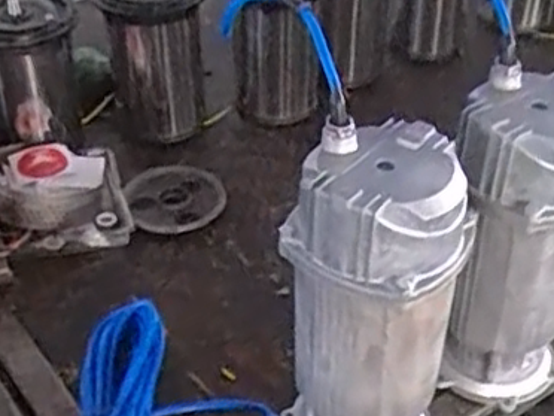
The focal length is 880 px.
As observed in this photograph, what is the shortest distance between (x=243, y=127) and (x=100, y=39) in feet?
0.721

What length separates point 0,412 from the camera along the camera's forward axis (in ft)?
2.725

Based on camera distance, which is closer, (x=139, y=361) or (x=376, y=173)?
(x=376, y=173)

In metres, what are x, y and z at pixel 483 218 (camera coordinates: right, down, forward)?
(0.167, 0.008, 0.702)

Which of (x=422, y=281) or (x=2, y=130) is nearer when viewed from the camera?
(x=422, y=281)

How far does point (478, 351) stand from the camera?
79.9 cm

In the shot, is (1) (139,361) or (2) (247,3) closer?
(1) (139,361)

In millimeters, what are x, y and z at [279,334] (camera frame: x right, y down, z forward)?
(2, 129, 897)

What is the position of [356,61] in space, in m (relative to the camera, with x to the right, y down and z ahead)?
(0.119, -0.218, 1.299)

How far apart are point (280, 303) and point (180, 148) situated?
0.344m

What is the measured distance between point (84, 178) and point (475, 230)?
50.8 centimetres

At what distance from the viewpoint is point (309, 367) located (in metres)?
0.708

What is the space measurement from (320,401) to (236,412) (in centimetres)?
11.7

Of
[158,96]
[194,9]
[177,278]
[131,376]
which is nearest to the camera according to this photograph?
[131,376]

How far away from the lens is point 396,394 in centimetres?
69.1

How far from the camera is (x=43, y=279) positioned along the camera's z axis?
0.950 meters

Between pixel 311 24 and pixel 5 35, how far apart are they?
50.7 cm

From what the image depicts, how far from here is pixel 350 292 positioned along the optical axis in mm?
621

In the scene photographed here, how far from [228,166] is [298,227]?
563 millimetres

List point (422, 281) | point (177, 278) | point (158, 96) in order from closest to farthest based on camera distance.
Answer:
point (422, 281), point (177, 278), point (158, 96)

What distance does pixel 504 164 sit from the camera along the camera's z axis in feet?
2.209

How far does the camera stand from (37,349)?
2.965 feet

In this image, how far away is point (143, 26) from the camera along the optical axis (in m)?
1.089
